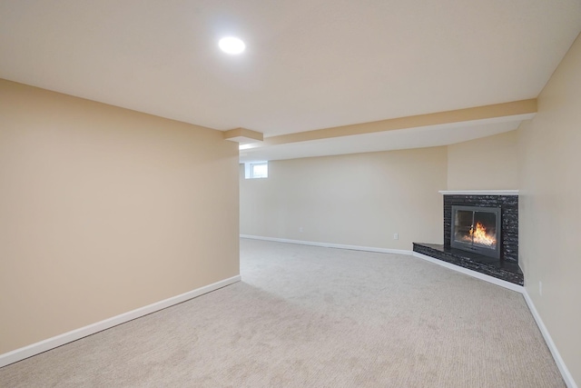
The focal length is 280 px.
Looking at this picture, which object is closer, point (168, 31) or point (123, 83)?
point (168, 31)

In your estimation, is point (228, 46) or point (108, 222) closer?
point (228, 46)

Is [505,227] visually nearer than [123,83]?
No

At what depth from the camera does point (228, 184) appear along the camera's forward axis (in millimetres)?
4242

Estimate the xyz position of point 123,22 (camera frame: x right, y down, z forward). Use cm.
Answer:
(-90, -92, 150)

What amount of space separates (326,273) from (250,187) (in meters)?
4.34

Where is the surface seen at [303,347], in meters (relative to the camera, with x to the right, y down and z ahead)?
(0.12, 1.36, 2.47)

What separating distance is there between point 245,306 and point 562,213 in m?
3.12

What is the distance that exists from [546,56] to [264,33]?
77.6 inches

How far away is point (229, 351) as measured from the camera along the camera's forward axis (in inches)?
95.4

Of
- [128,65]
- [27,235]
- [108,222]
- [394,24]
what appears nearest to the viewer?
[394,24]

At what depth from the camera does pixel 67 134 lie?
2.61 m

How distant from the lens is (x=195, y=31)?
5.19 feet

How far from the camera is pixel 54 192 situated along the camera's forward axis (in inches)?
100.0

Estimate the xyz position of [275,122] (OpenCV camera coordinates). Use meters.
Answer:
(-0.20, -0.94, 3.67)

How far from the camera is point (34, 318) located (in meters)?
2.42

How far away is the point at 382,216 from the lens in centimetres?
623

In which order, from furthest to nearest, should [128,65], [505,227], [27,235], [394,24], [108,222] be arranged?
1. [505,227]
2. [108,222]
3. [27,235]
4. [128,65]
5. [394,24]

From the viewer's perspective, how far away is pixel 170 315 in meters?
3.16

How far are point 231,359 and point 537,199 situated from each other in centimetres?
336

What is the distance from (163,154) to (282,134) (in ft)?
5.98

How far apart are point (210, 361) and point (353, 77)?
2.59 m

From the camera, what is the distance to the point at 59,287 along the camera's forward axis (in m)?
2.56
